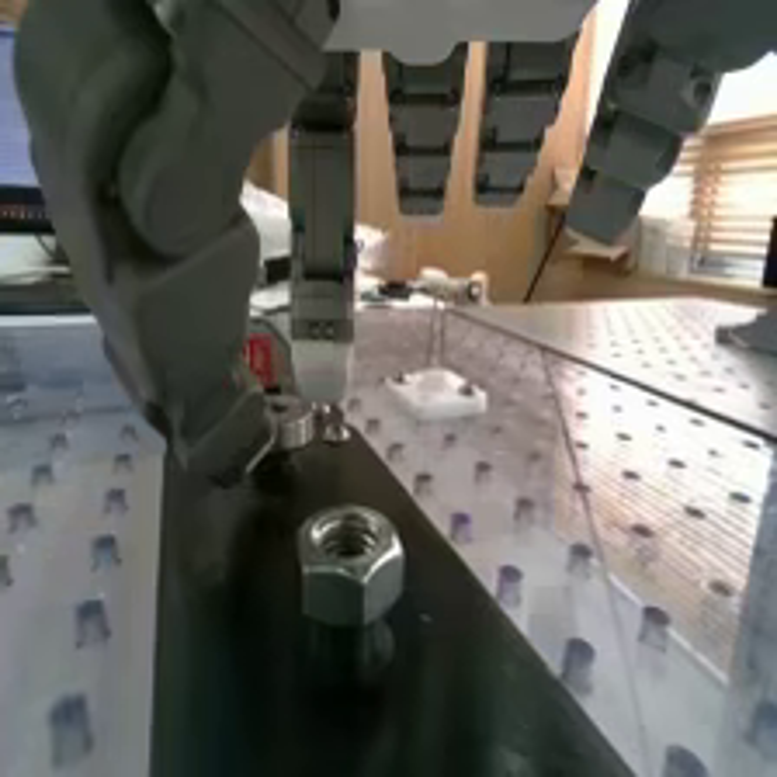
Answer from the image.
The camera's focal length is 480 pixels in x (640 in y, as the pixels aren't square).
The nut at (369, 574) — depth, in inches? 3.2 in.
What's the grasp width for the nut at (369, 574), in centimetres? 1.8 cm.
